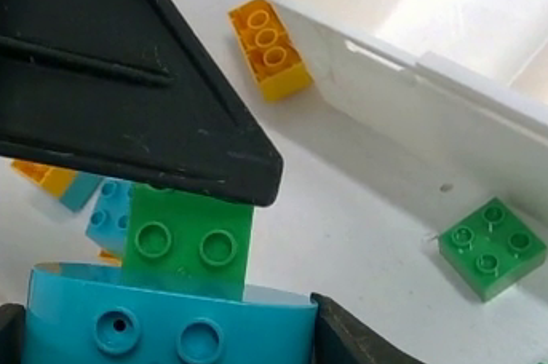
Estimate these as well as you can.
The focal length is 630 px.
After turning the picture upside down, would the green brick seen at <494, 251> end up nearer the top edge than the yellow lego seen at <280, 75>? Format: JSON -> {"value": "yes"}
Measuring each object's horizontal distance from the right edge of the image, which is farther, the green brick seen at <494, 251> or the yellow lego seen at <280, 75>? Format: JSON -> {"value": "the yellow lego"}
Which direction, right or left, in the image should the green brick seen at <494, 251> be carried to place it onto the yellow lego seen at <280, 75>? Format: JSON -> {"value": "left"}
